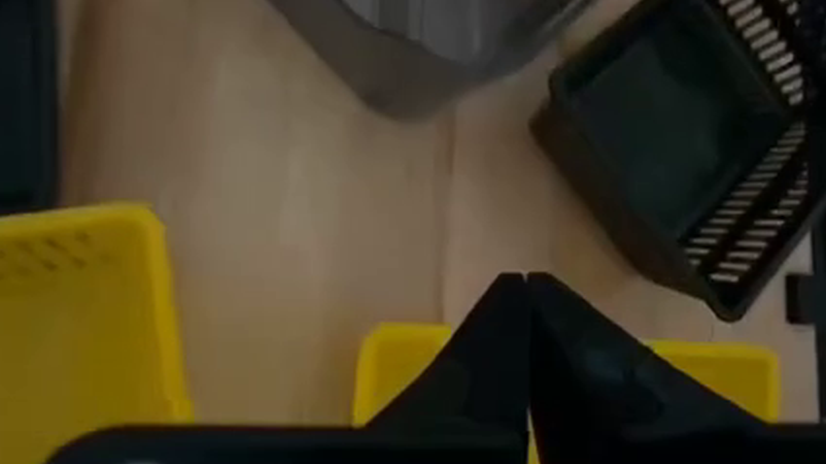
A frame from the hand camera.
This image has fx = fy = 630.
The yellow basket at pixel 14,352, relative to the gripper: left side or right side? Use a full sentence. In this image, the yellow basket at pixel 14,352 sits on the gripper's left.
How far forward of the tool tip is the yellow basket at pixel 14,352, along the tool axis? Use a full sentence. Along the gripper's pointing direction, the yellow basket at pixel 14,352 lies ahead of the fingertips by 3.0 inches.
